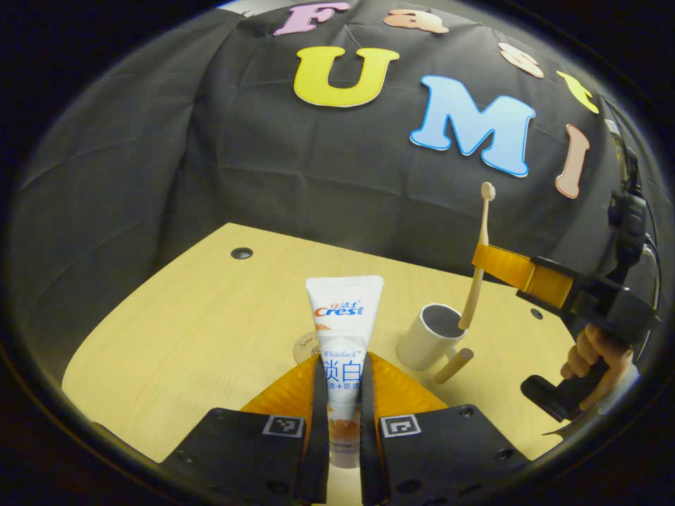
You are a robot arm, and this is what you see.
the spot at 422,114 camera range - 0.557 metres
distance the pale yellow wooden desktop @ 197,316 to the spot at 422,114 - 0.852 metres
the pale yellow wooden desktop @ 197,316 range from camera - 0.340 metres
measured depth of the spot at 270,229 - 0.812 metres
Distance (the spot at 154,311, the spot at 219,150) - 0.720 metres
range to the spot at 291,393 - 0.086 metres
